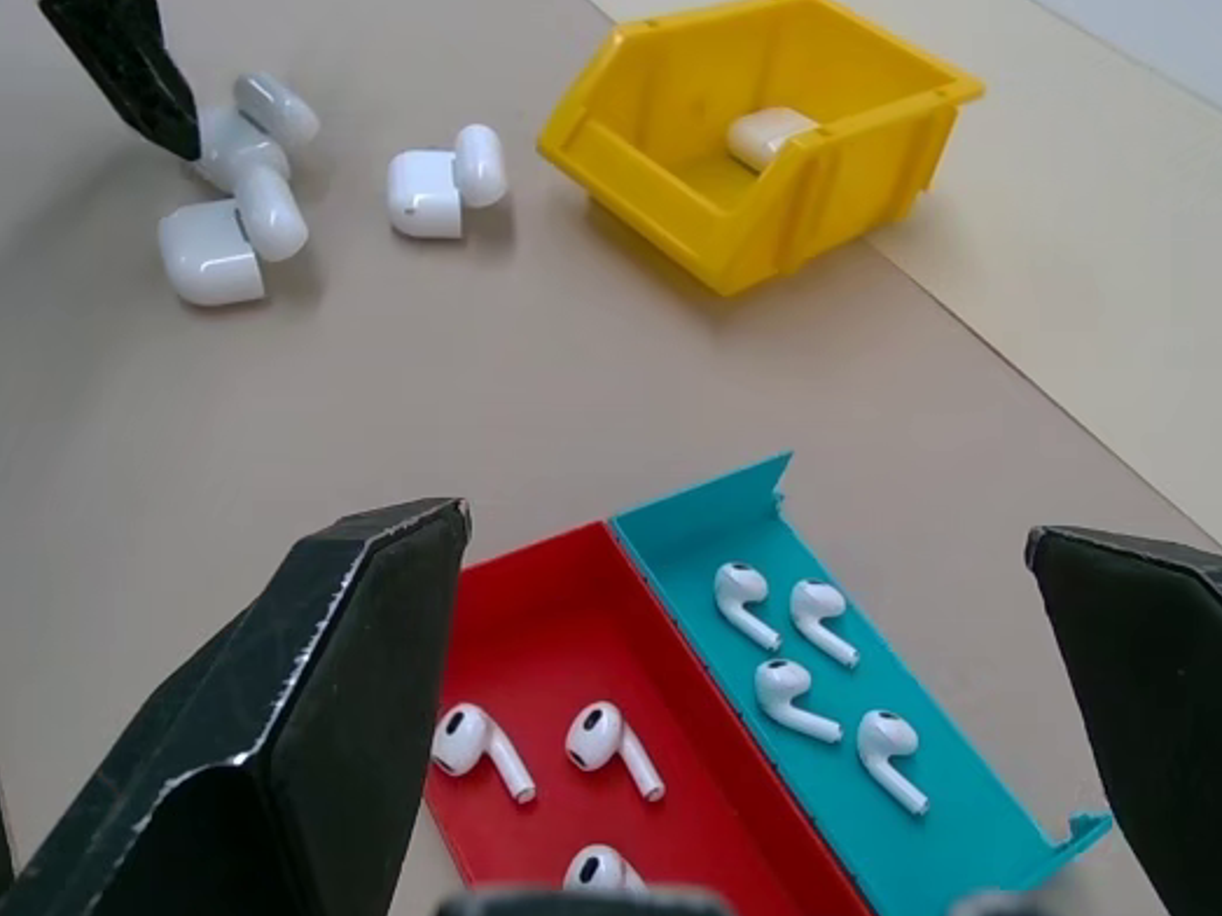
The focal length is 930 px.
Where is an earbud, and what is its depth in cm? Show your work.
Position in the image: (781, 678)
Edge pixels: (768, 662), (812, 737)
Apparent size = sqrt((812 - 768)^2 + (737 - 662)^2) = 87 px
True size ≈ 2.4 cm
Depth = focal length * true size / apparent size = 930 * 2.4 / 87 = 25.7 cm
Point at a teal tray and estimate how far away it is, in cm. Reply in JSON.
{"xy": [977, 840], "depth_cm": 25.1}
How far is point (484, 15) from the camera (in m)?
0.548
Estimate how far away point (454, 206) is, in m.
0.385
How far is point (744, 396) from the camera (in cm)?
36.0
